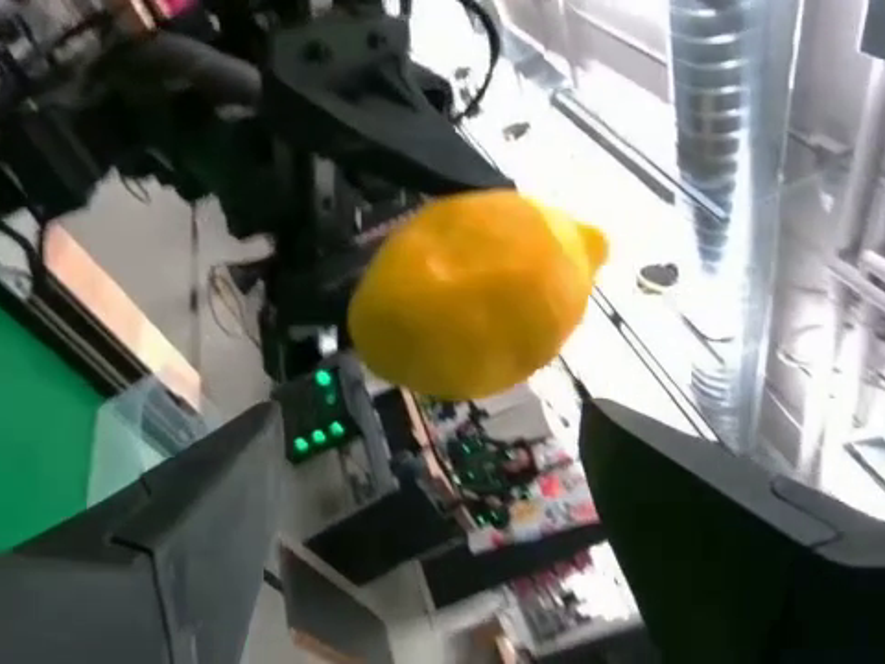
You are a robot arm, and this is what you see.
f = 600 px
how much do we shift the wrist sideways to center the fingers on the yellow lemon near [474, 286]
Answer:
right: 1.5 cm
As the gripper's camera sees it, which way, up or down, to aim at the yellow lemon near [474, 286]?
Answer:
up
